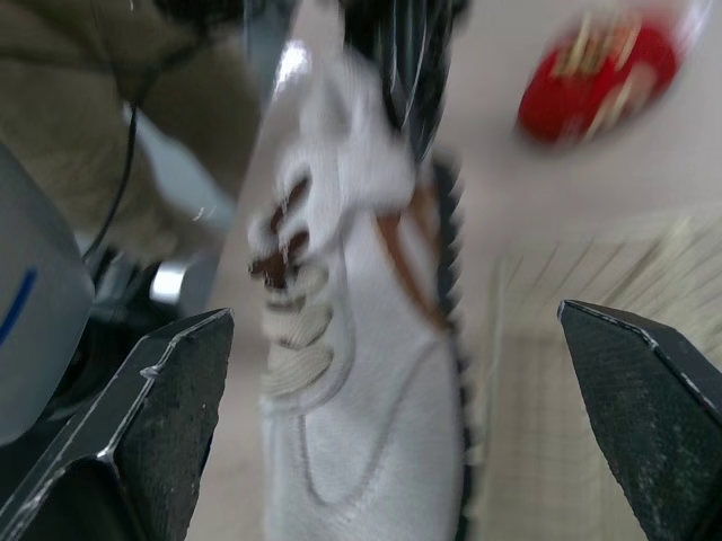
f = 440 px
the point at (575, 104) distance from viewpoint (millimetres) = 325
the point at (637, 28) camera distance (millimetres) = 330
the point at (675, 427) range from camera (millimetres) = 66
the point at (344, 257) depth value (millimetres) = 137
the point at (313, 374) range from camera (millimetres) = 133
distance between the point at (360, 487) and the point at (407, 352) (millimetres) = 39
